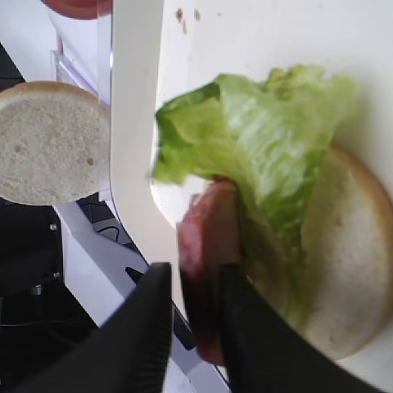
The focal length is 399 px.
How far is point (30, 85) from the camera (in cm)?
23.9
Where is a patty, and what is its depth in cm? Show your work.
Pixel: (206, 238)
Opposite edges: (205, 190), (216, 364)
Apparent span = √((216 − 205)² + (364 − 190)²) = 174 px
Real span ≈ 4.9 cm
Distance from the camera = focal length × real span / apparent span = 399 × 4.9 / 174 = 11.2 cm
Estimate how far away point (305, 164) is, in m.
0.104
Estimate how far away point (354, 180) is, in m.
0.116
